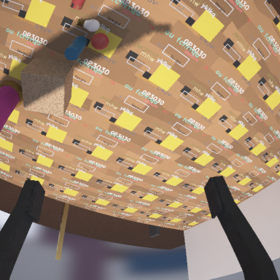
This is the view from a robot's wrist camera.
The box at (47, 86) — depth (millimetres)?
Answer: 384 millimetres from the camera.
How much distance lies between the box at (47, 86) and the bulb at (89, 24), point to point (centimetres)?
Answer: Around 16.4 centimetres, point to point.
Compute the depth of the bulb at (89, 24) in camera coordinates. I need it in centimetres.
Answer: It's roughly 34.7 centimetres from the lens.
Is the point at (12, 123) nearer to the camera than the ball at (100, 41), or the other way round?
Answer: That's the ball at (100, 41).
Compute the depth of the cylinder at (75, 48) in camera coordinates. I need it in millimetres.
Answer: Approximately 327 millimetres.
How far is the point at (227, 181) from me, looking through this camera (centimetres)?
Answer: About 86.3 centimetres.
